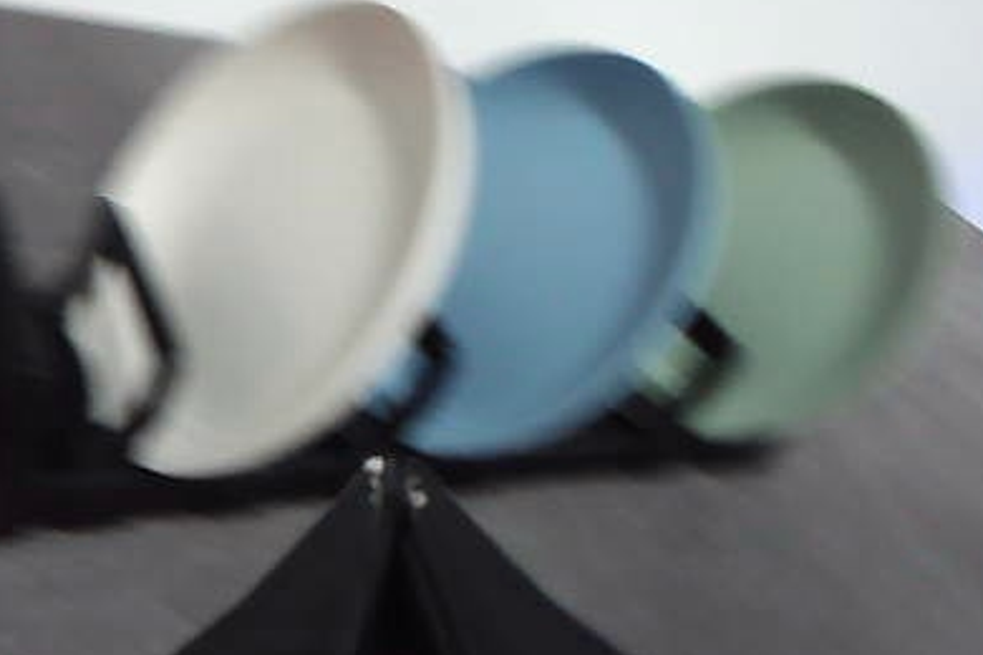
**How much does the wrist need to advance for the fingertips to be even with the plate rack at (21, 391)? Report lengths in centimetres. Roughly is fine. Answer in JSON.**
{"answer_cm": 22}

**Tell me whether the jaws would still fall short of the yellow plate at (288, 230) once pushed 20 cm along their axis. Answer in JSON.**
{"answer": true}

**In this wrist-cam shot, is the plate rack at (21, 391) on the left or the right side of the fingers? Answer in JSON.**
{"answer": "left"}

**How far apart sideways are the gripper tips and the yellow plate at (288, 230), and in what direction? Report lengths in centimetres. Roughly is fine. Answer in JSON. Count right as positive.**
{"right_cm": -4}

